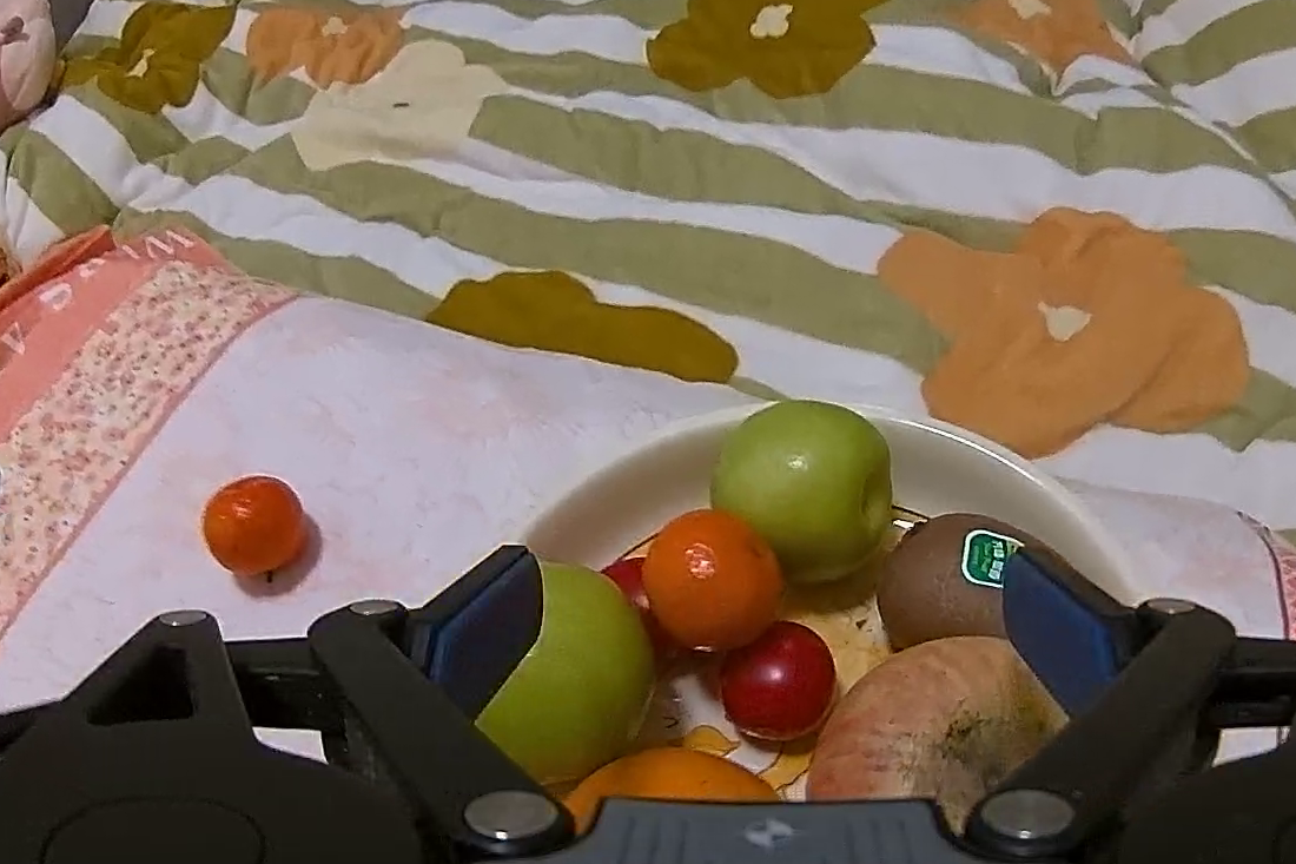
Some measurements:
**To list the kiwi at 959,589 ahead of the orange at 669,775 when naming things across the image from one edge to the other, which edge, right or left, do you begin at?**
Right.

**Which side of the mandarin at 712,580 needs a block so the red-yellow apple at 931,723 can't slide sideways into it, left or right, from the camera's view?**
Right.

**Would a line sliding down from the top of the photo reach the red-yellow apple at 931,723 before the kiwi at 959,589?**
No.

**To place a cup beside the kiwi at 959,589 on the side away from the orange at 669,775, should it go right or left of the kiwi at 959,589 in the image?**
Right.

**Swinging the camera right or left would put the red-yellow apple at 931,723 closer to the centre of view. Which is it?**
Right.

